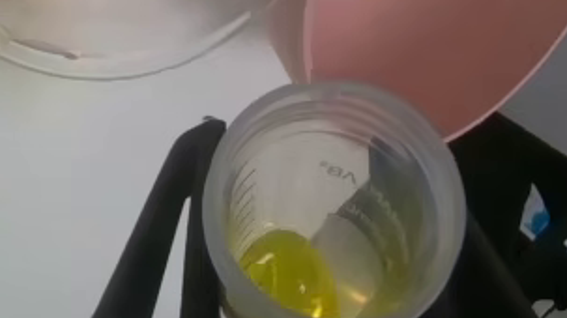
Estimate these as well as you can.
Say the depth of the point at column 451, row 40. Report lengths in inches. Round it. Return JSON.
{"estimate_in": 11}
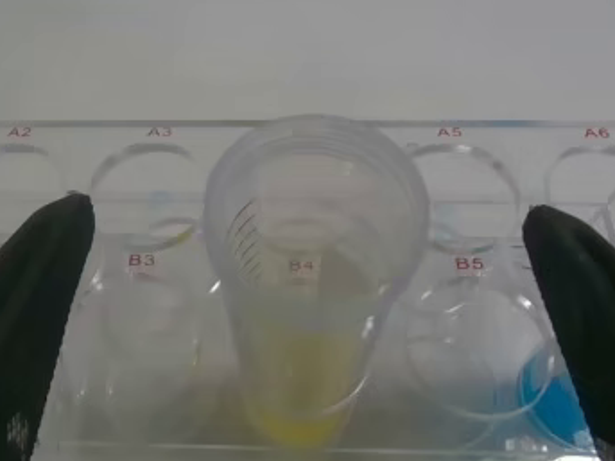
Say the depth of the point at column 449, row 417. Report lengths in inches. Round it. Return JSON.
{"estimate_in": 7}
